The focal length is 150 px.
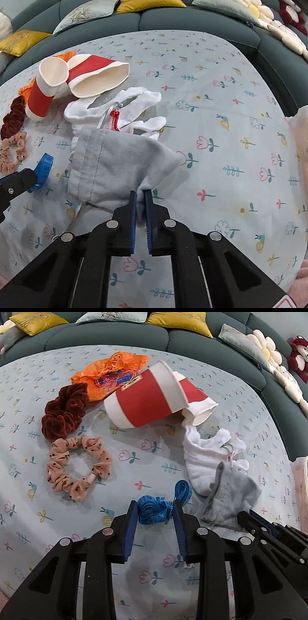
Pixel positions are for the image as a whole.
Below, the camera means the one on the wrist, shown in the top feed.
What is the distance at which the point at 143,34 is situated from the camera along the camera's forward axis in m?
0.275

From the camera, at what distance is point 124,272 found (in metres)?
0.097

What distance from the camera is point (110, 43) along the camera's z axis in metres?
0.268

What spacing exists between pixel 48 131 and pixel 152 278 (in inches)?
8.55

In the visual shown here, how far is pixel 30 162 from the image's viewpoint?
147 mm

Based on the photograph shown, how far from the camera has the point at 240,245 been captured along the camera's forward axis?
0.100m

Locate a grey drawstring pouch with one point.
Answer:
(116, 163)

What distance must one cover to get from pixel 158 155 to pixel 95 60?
0.176 meters

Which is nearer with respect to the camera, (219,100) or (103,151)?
(103,151)

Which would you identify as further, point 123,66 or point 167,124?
point 123,66

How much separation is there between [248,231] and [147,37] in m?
0.397

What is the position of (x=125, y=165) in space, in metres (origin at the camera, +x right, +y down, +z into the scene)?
(-0.024, 0.010, 0.123)

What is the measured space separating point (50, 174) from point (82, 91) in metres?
0.107

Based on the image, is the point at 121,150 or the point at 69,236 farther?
the point at 121,150

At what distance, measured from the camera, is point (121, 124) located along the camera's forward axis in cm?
15.0

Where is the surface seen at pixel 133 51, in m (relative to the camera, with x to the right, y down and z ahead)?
(-0.034, -0.200, 0.234)

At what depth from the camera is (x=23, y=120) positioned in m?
0.180

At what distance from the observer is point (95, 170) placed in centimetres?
12.0
